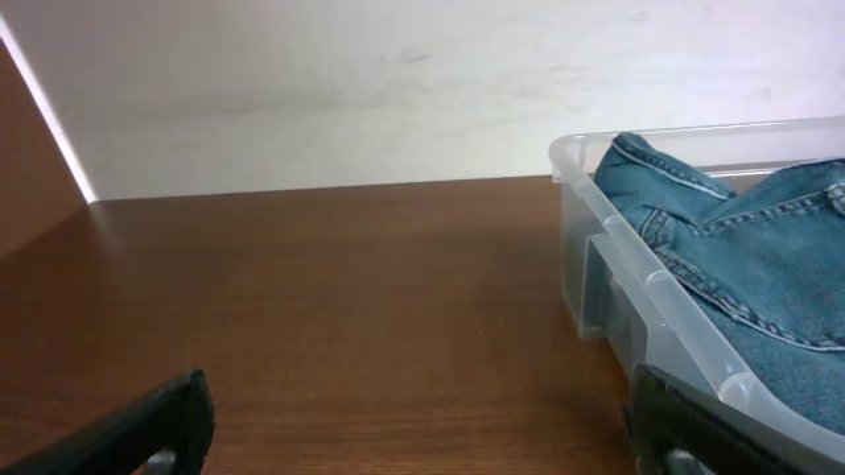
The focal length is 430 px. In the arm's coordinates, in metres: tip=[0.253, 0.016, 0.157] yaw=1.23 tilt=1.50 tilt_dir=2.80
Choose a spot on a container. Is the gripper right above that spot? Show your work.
Container: at (729, 149)
Going straight down, the gripper lands: below the image
Gap right in the image ~ 0.240 m
Gap up in the image ~ 0.262 m
Image right, in the arm's axes = (cos(yaw), sin(yaw)) = (cos(1.23), sin(1.23)) = (0.334, 0.942)
Image up, in the arm's axes = (-sin(yaw), cos(yaw)) = (-0.942, 0.334)
Move = gap right * image right + gap up * image up = 0.240 * (0.334, 0.942) + 0.262 * (-0.942, 0.334) = (-0.167, 0.314) m
Goal = tip + move = (0.253, 0.016) + (-0.167, 0.314) = (0.086, 0.330) m
Length of the move = sqrt((-0.167)**2 + 0.314**2) = 0.356 m
Lined up (within 0.02 m)? 0.356 >= 0.02, so no
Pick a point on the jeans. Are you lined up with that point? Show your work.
Jeans: at (749, 248)
Going straight down, the gripper lands: below the image
Gap right in the image ~ 0.199 m
Gap up in the image ~ 0.161 m
Image right, in the arm's axes = (cos(yaw), sin(yaw)) = (cos(1.23), sin(1.23)) = (0.334, 0.942)
Image up, in the arm's axes = (-sin(yaw), cos(yaw)) = (-0.942, 0.334)
Move = gap right * image right + gap up * image up = 0.199 * (0.334, 0.942) + 0.161 * (-0.942, 0.334) = (-0.085, 0.241) m
Goal = tip + move = (0.253, 0.016) + (-0.085, 0.241) = (0.168, 0.257) m
Length of the move = sqrt((-0.085)**2 + 0.241**2) = 0.256 m
Lined up (within 0.02 m)? 0.256 >= 0.02, so no
